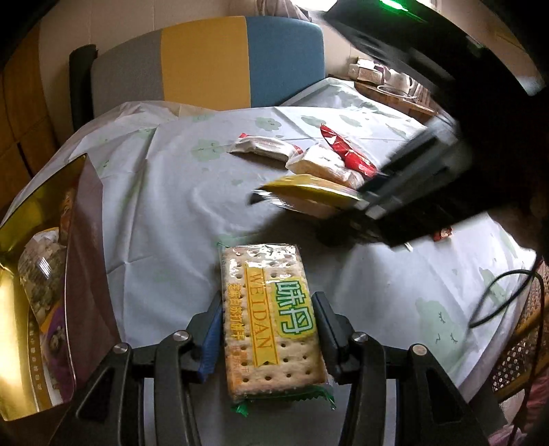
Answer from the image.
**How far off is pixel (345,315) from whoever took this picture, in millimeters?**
around 125 millimeters

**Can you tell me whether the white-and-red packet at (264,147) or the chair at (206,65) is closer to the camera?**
the white-and-red packet

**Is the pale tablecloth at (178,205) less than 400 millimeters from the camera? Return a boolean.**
true

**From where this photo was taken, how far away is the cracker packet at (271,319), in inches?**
around 4 inches

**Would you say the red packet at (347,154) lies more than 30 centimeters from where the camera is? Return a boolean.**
false

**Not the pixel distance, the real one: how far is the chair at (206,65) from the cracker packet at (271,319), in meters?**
around 0.96 meters

